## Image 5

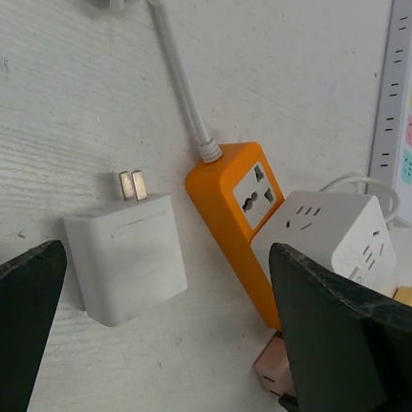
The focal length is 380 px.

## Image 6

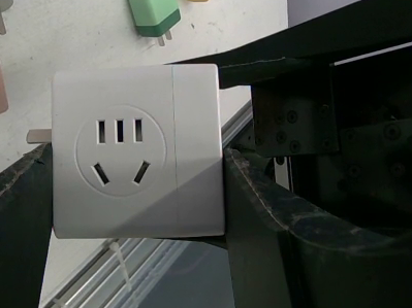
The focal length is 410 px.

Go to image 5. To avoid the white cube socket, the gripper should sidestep left.
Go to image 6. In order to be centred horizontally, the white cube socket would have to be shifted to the right.
